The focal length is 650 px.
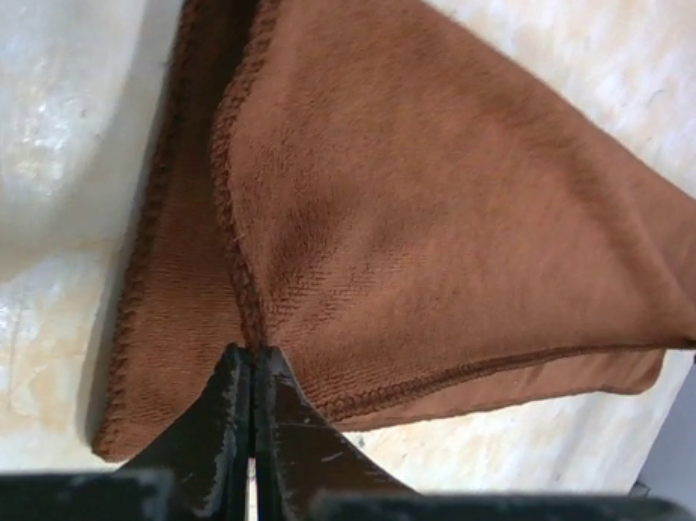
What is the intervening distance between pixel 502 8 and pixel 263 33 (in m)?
0.12

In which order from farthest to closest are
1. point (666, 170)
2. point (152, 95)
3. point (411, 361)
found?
point (666, 170)
point (411, 361)
point (152, 95)

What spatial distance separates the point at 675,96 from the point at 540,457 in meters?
0.26

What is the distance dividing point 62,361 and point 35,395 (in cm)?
1.1

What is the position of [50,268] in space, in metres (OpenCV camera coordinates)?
(-0.072, 0.002, 0.150)

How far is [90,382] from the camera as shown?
170 millimetres

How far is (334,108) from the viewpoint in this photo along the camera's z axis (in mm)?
202

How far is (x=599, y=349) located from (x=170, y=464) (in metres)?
0.40

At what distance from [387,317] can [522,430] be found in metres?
0.22

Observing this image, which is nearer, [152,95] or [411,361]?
[152,95]

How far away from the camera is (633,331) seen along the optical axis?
1.554 feet

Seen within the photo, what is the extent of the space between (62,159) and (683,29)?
358mm

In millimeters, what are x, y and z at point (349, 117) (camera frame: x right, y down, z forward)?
(0, -45, 208)

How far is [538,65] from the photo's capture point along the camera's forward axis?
0.934 ft

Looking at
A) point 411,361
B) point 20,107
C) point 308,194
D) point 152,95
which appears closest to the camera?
point 20,107

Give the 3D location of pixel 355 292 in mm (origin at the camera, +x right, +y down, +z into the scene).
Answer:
(2, 12, 238)

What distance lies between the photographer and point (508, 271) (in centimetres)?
32.6

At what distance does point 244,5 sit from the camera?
16.4 cm

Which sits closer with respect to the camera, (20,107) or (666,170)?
(20,107)

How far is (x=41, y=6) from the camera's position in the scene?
128mm

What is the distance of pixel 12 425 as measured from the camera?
156 millimetres

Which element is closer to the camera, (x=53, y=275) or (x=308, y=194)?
(x=53, y=275)

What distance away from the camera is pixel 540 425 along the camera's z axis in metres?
0.46
